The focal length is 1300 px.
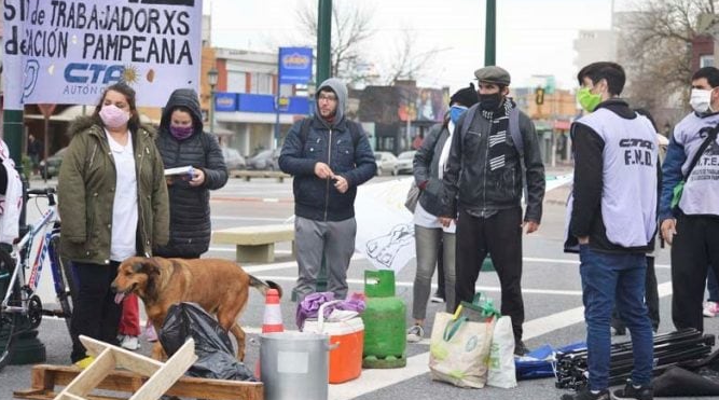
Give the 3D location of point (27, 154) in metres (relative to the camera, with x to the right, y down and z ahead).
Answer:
(-14.33, -1.95, 56.45)

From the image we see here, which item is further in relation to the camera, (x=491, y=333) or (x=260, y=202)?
(x=260, y=202)

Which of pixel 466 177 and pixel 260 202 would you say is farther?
pixel 260 202

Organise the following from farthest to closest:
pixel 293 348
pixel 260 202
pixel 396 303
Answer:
1. pixel 260 202
2. pixel 396 303
3. pixel 293 348

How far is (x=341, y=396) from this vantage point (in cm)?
803

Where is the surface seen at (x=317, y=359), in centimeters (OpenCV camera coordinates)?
(-24, 92, 755)

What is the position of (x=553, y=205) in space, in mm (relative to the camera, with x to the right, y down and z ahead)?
(5176, 144, 34725)

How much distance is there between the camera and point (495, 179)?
30.2 ft

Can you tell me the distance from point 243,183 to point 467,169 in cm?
4069

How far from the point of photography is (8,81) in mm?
9241

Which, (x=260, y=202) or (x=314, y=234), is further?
(x=260, y=202)

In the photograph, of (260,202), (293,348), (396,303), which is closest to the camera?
(293,348)

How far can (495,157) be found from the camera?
923 cm

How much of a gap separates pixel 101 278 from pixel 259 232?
26.7 feet

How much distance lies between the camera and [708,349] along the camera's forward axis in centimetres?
885

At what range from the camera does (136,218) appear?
848cm

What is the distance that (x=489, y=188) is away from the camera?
30.2 feet

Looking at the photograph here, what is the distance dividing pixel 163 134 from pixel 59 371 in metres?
2.75

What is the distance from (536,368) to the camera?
8.71 m

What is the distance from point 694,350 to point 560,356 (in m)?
1.03

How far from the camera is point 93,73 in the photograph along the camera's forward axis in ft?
31.7

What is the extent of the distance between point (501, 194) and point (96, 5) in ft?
10.8

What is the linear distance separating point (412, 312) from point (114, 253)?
364cm
